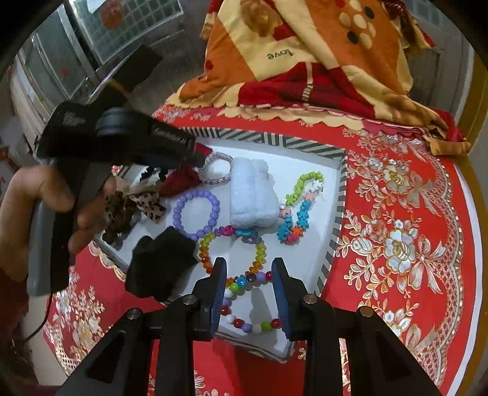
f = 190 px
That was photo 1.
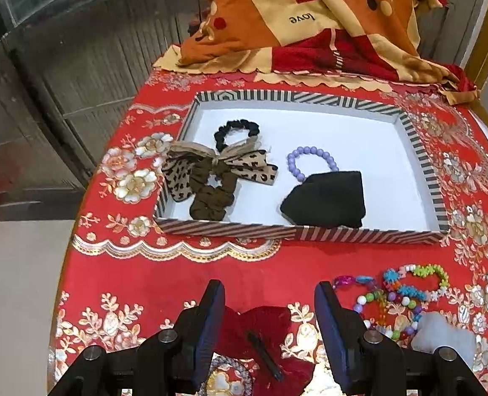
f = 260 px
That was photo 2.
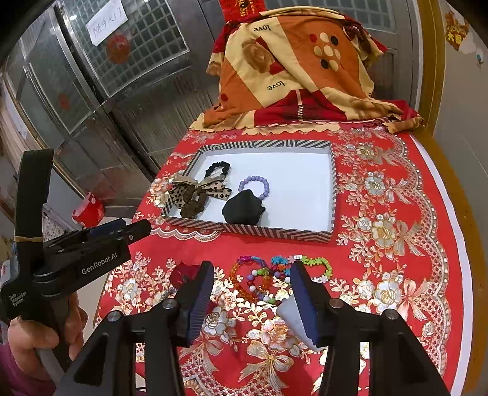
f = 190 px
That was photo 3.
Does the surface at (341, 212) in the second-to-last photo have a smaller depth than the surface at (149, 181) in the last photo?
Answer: yep
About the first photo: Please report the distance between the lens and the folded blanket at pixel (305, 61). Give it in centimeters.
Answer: roughly 28.7 centimetres
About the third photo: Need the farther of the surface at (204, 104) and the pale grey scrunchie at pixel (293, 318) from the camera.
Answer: the surface at (204, 104)
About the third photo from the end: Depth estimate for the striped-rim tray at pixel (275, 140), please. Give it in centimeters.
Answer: roughly 23.1 centimetres
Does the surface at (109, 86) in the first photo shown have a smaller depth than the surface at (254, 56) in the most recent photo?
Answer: yep
